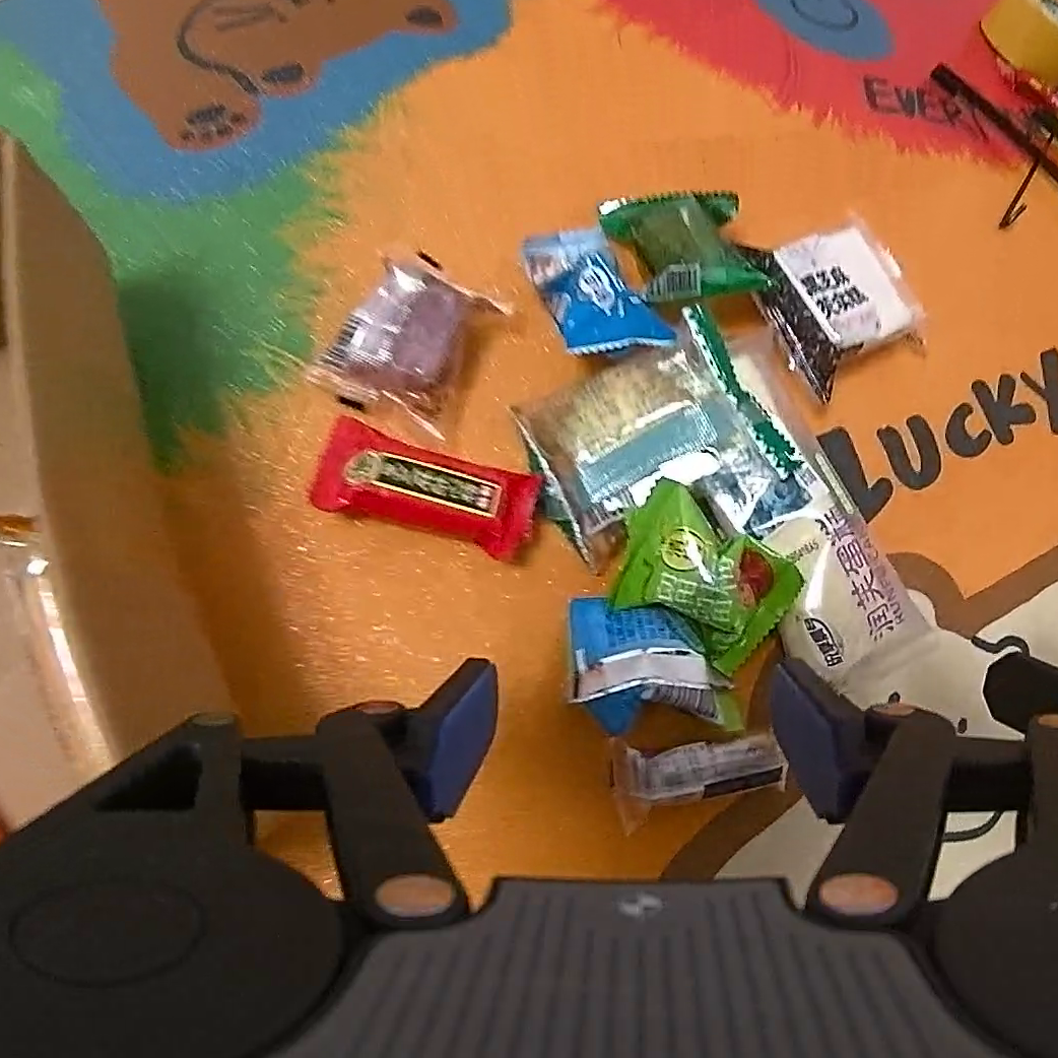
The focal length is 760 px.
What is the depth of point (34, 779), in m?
0.175
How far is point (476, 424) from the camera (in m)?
0.258
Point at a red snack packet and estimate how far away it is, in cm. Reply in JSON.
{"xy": [371, 473], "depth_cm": 22.6}
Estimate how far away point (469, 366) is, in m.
0.263
